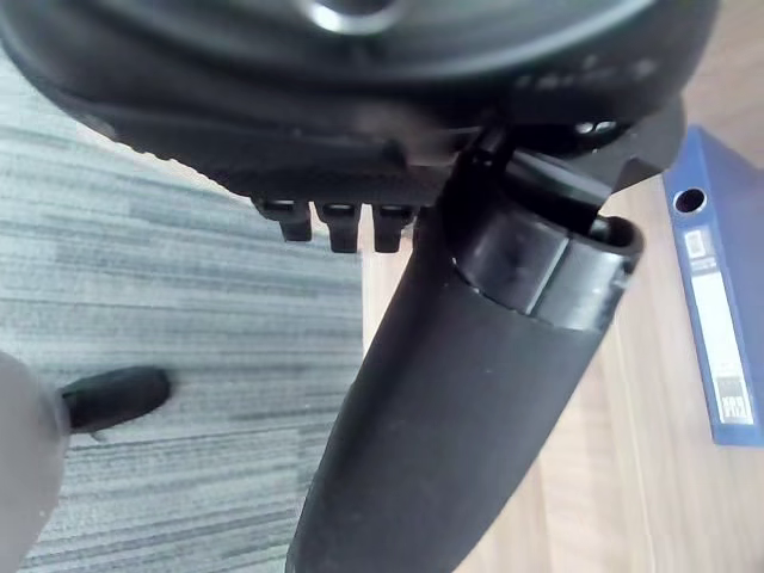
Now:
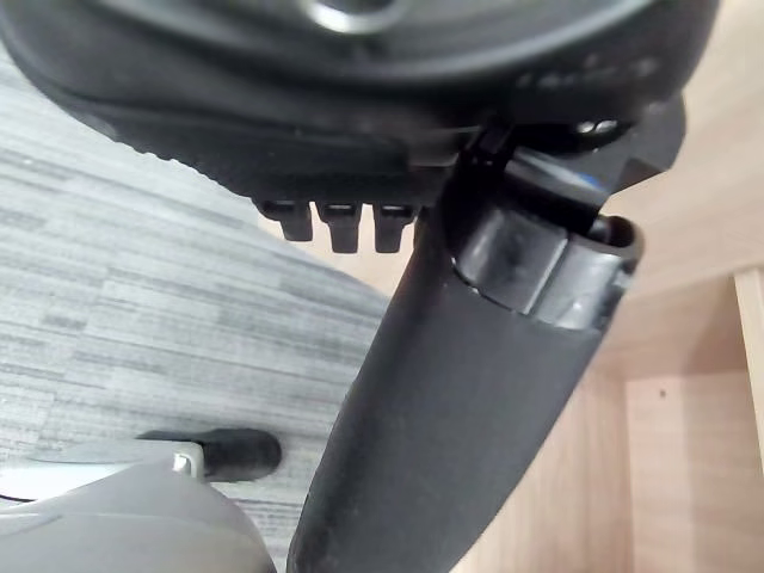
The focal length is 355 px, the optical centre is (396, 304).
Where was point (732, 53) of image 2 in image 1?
out of view
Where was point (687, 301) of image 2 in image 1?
hidden
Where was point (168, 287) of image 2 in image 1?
out of view
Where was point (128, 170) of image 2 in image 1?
out of view
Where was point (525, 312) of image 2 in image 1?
moved
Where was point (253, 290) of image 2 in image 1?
[96, 221]
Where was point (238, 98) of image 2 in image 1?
on the gripper
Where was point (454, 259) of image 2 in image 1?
on the gripper
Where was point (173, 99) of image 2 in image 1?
on the gripper
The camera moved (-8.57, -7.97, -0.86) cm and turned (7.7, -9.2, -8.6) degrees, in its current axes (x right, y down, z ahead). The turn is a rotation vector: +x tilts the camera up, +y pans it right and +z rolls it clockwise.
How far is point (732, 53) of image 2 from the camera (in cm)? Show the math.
Match in image 1: out of view, so can't triangulate
Depth ≈ 18.7 cm
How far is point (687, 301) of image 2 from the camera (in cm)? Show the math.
Match in image 1: hidden, so can't triangulate
Depth ≈ 37.6 cm
